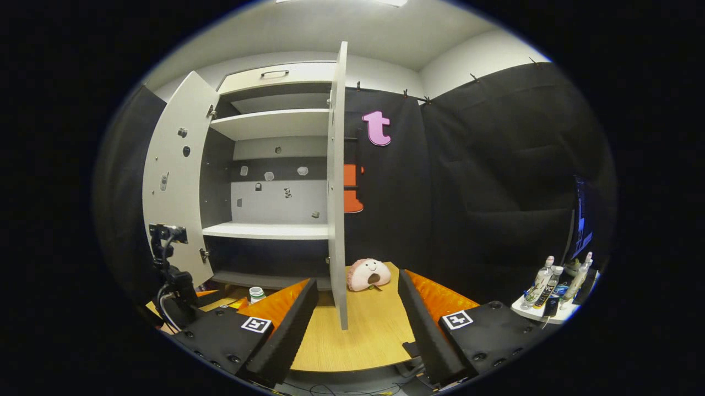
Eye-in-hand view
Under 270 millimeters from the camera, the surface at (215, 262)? Nope.
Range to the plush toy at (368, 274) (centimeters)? It's about 73.4 centimeters away.
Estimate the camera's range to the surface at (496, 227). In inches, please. About 30.2 inches from the camera.
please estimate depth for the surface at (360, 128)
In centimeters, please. The surface at (360, 128) sits about 104.9 centimeters away.
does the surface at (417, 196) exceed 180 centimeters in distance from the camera Nope.
